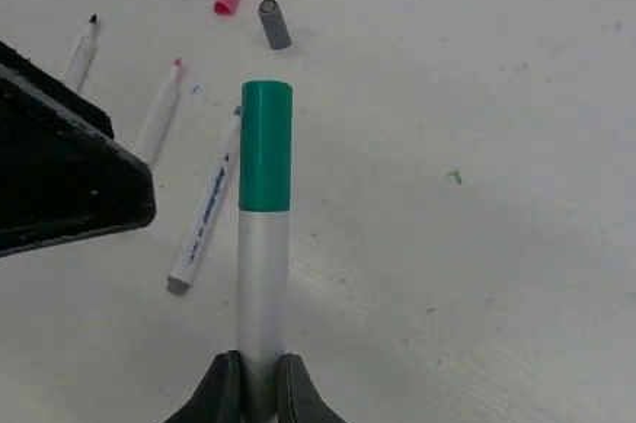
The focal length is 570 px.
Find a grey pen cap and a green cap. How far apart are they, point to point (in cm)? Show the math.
Grey pen cap: at (269, 10), depth ≈ 30.6 cm
Green cap: at (267, 98), depth ≈ 12.9 cm
Offset across the image ≈ 10.3 cm
Depth offset = 30.6 - 12.9 = 17.7 cm
Distance = √(offset across the image² + depth offset²) = √(10.3² + 17.7²) = 20.5 cm
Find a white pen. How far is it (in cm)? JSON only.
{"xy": [214, 188], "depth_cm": 31.4}
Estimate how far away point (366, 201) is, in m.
0.292
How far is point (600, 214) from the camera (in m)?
0.261
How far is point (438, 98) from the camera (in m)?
0.298
